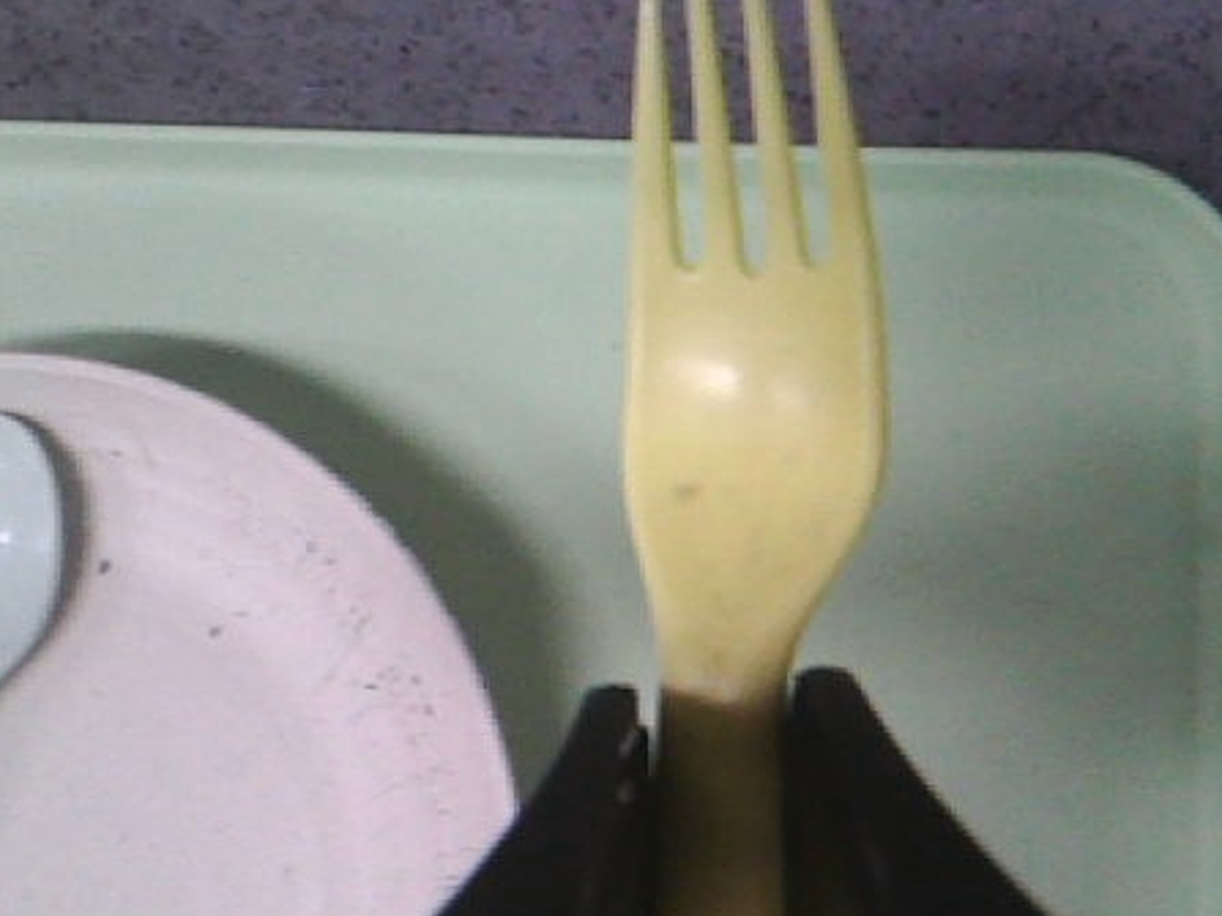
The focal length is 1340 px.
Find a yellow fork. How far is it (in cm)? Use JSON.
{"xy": [755, 395], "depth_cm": 12.0}
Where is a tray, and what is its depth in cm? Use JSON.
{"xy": [1045, 611], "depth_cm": 24.6}
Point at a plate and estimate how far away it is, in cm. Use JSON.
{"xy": [239, 775], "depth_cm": 24.3}
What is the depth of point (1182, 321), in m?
0.252
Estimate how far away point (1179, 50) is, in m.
0.266
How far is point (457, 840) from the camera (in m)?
0.231
